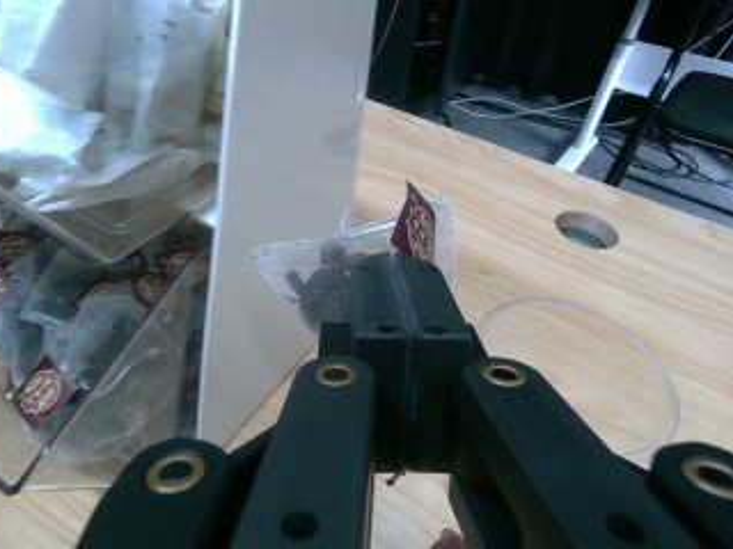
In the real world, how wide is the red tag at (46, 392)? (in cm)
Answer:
1.8
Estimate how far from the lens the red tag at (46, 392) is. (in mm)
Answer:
177
